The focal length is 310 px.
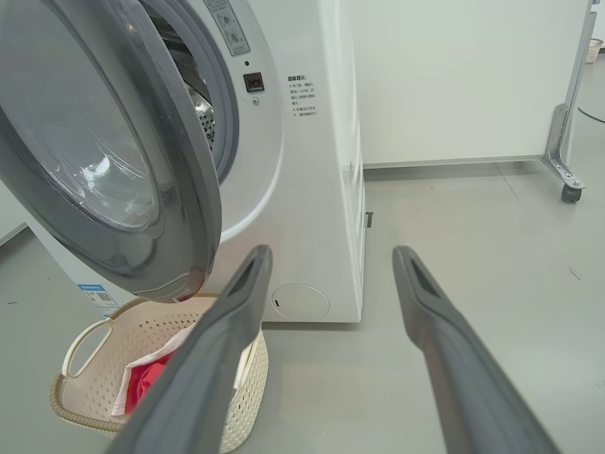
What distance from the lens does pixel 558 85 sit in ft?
2.736

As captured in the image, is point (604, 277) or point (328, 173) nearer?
point (328, 173)

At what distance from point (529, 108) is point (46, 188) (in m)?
1.182

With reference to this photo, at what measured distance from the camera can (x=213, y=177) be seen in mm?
280

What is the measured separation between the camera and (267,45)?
0.355m

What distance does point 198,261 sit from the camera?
1.068 ft

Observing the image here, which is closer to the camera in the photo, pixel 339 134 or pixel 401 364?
pixel 339 134

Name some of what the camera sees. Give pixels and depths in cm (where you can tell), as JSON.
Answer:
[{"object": "white washing machine", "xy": [307, 188], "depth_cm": 44.3}, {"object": "basket", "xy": [69, 410], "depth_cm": 42.0}, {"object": "caster", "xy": [568, 192], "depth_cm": 81.8}, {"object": "clothes", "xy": [144, 382]}, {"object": "white partition panel", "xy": [465, 82], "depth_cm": 88.3}]

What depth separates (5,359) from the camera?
71.1cm

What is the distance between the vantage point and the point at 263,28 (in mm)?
347

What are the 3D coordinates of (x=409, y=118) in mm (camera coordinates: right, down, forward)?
(337, -341, 970)

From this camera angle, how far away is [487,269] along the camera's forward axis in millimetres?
679

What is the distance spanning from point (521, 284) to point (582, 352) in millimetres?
180

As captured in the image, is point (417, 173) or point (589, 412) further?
point (417, 173)

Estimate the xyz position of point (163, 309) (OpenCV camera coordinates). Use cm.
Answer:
(-26.7, 15.9, 59.0)

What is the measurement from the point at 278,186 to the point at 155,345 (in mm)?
428

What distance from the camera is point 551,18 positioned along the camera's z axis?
0.760 metres

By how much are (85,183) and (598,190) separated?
1.290 m
